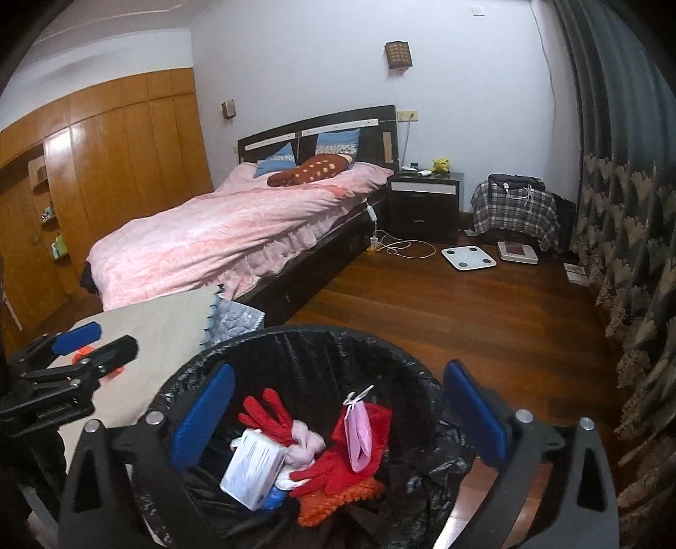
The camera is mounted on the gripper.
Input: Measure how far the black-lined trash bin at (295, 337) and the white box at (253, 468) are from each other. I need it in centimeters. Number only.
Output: 18.8
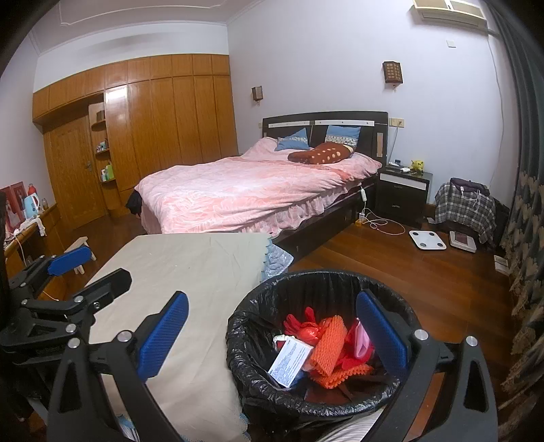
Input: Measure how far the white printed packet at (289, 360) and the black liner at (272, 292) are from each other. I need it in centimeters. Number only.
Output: 15.0
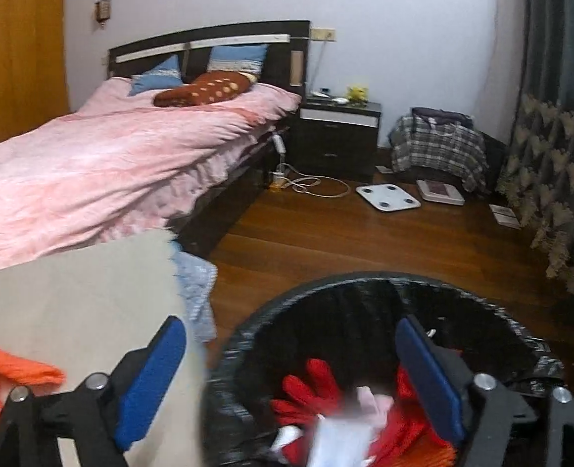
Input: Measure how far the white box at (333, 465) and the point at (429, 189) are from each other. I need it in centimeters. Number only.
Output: 178.0
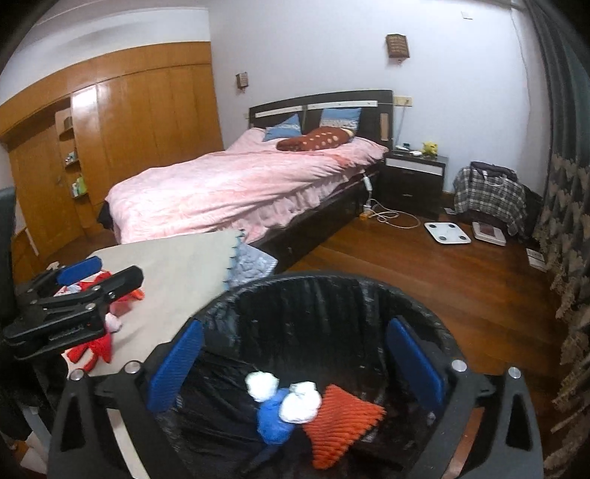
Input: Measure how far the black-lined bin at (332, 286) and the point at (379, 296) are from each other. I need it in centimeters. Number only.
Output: 7.1
